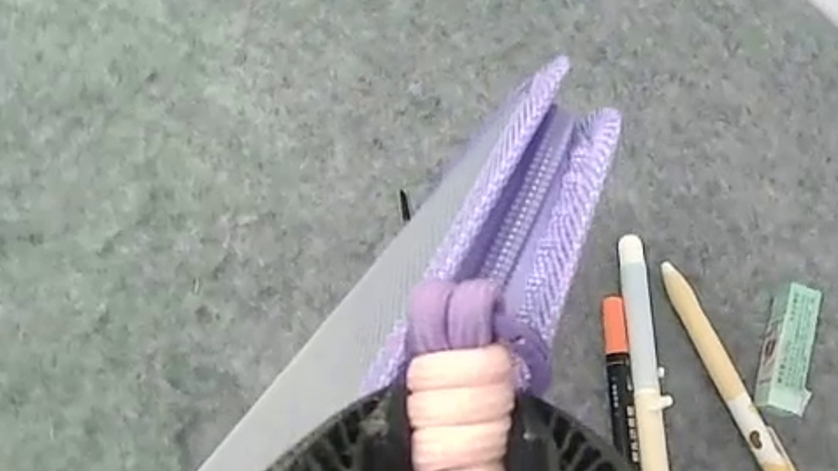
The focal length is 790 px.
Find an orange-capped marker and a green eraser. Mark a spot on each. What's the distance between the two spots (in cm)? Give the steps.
Orange-capped marker: pixel (615, 373), depth ≈ 34.1 cm
Green eraser: pixel (789, 350), depth ≈ 34.9 cm
Offset across the image ≈ 7.8 cm
Depth offset = 34.9 − 34.1 = 0.8 cm
Straight-line distance = √(offset across the image² + depth offset²) = √(7.8² + 0.8²) = 7.8 cm
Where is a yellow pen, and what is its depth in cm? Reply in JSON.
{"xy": [736, 417], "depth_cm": 34.8}
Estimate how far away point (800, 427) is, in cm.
35.5
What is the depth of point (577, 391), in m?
0.340
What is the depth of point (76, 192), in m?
0.320
